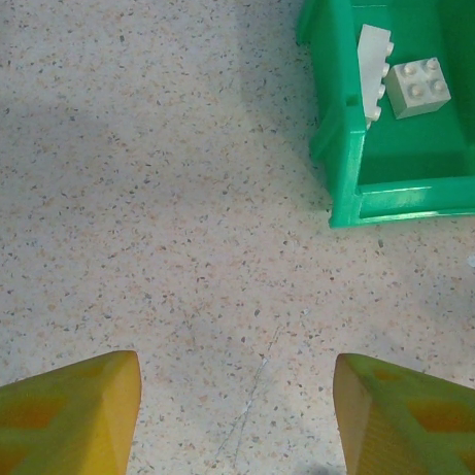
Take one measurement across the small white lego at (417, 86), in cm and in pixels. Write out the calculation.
Actual size ≈ 3.4 cm
Opposite edges: (412, 62), (423, 113)
Size in the image = √((423 - 412)² + (113 - 62)²) = 52 px
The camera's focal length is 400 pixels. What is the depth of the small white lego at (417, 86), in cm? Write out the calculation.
Distance = focal length · actual size / size in the image = 400 · 3.4 / 52 = 26.2 cm
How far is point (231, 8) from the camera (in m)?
0.297
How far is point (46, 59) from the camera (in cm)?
28.5
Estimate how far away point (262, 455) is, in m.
0.242
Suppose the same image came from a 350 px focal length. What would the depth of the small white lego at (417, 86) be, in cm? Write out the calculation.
Distance = focal length · actual size / size in the image = 350 · 3.4 / 52 = 22.9 cm
